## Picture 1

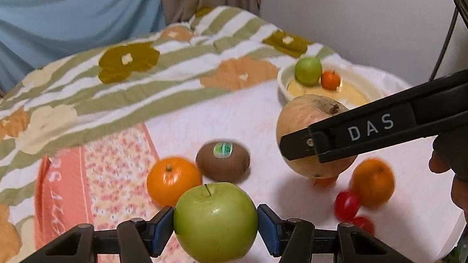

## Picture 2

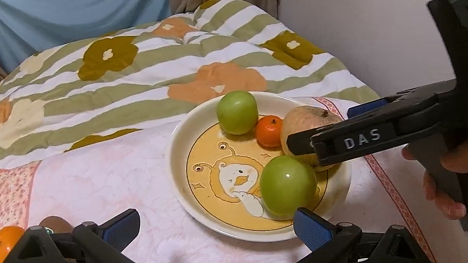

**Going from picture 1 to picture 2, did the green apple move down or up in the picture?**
Up

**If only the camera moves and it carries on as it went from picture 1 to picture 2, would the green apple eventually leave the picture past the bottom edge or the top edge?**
The top edge

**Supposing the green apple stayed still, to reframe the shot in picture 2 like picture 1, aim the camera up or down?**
Up

